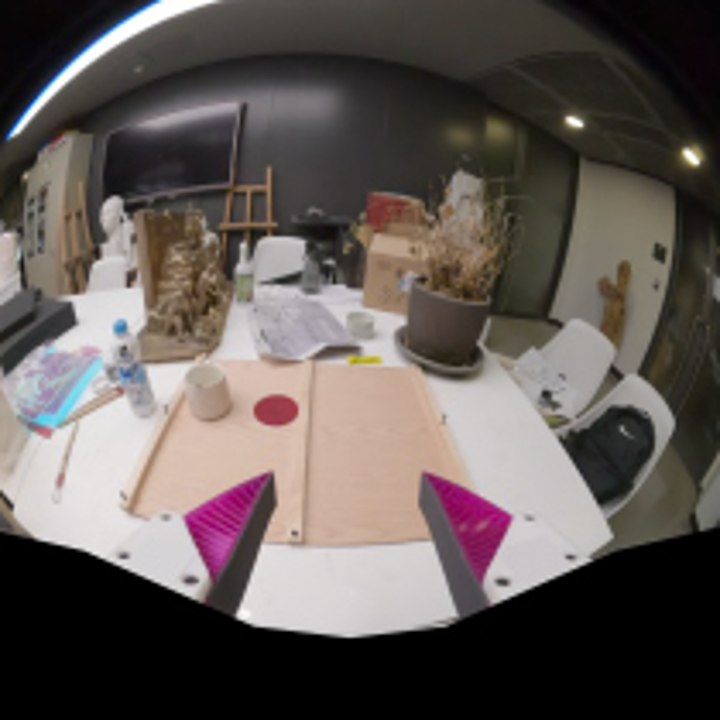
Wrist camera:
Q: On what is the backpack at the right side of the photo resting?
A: The backpack is resting on a white chair.
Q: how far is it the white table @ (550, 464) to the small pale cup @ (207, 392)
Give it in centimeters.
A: approximately 70.4 cm
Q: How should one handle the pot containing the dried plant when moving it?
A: One should support the pot firmly from below with both hands and keep it upright, taking care not to snap the brittle stems.
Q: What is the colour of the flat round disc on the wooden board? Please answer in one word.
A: Red
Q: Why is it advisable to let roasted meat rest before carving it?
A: Resting allows the juices to redistribute through the meat, so that less liquid is lost when it is carved.
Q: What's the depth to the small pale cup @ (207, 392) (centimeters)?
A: approximately 49.1 cm
